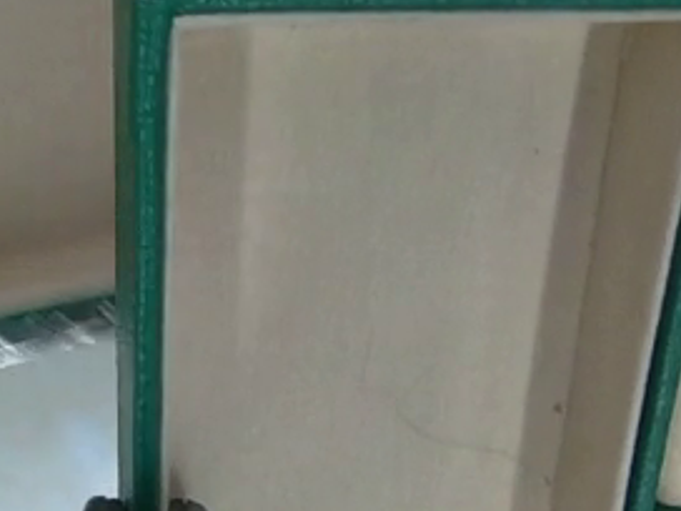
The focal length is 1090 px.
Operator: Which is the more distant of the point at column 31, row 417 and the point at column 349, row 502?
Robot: the point at column 31, row 417
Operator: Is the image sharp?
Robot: No, it looks soft and somewhat blurry.
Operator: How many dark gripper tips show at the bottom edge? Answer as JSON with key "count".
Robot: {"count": 2}
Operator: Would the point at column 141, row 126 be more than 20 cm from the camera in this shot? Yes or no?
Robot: no
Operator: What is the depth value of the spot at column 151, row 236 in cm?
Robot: 12.9 cm
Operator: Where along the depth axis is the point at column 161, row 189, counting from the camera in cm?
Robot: 12.9 cm
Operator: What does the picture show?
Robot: A close view of a green-edged frame or container with a plain beige interior, with two dark tips at the bottom edge.
